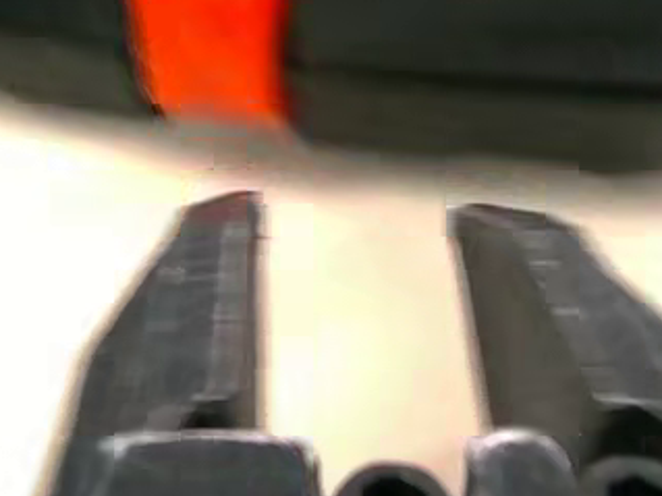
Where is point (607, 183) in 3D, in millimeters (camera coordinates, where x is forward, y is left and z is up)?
(176, -59, 14)

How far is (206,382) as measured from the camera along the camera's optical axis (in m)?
0.065

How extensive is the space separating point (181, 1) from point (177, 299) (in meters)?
0.095

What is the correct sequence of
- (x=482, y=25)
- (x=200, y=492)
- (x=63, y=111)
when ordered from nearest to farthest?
(x=200, y=492) → (x=482, y=25) → (x=63, y=111)

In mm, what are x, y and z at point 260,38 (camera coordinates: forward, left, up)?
(157, 14, 41)

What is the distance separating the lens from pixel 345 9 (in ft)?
0.498

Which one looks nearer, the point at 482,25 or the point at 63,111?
the point at 482,25

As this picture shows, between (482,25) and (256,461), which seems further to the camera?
(482,25)

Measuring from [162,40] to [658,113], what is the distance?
0.098 metres

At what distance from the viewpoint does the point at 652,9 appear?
144mm

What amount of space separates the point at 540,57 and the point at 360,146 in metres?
0.045

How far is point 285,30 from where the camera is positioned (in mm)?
157

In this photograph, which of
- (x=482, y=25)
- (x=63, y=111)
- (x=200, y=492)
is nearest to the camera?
(x=200, y=492)

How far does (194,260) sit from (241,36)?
0.086 metres

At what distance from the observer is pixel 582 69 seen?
0.152 meters

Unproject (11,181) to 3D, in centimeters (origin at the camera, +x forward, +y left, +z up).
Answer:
(18.7, 7.4, 1.6)

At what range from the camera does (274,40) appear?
0.158 meters

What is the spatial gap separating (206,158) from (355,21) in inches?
2.05

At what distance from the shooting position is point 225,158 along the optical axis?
18.6cm

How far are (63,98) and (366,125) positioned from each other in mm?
74

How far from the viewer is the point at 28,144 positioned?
0.637 ft

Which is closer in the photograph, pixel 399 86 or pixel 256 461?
pixel 256 461

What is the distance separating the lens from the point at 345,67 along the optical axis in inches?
6.33
